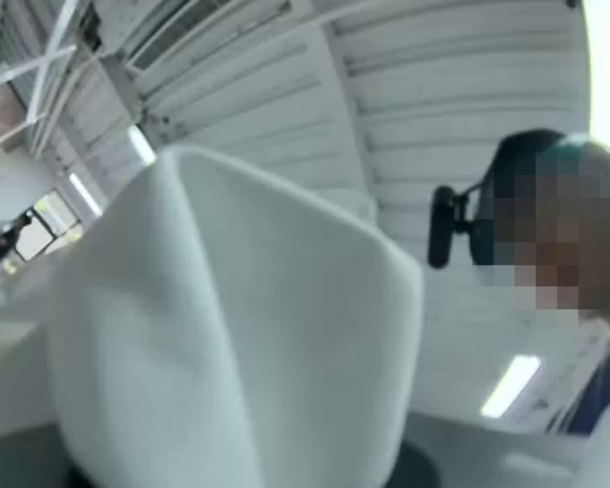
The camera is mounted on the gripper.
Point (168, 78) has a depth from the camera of 1804 millimetres.
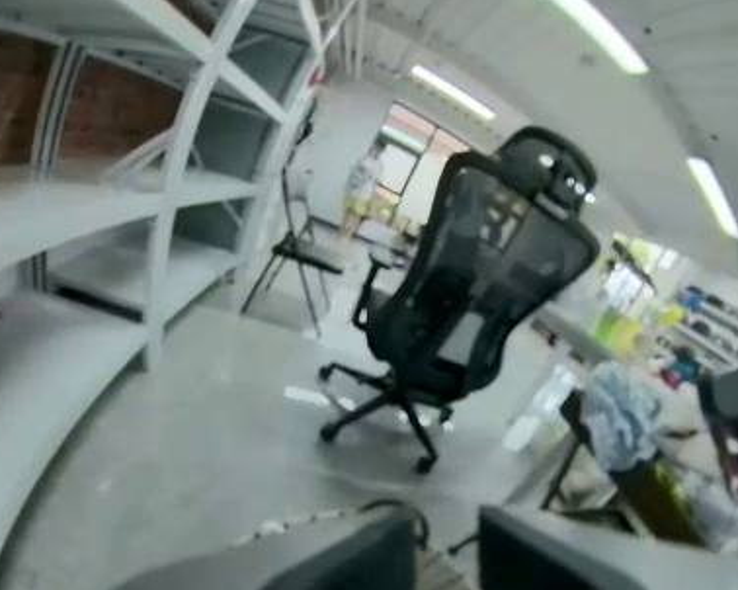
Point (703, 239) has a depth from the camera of 2502 millimetres.
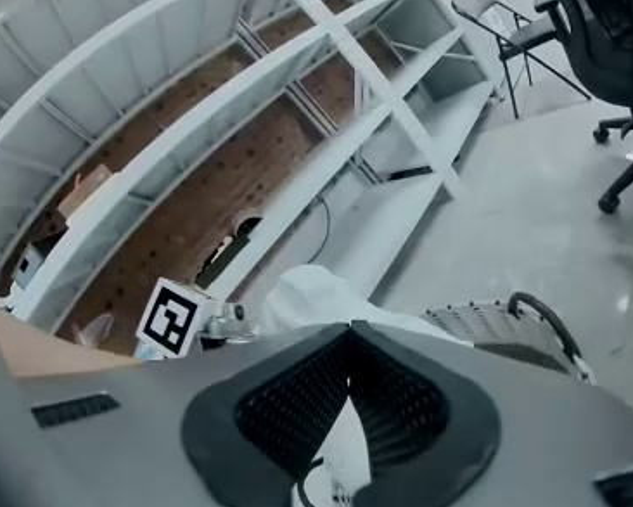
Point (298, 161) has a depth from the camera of 1461 millimetres.
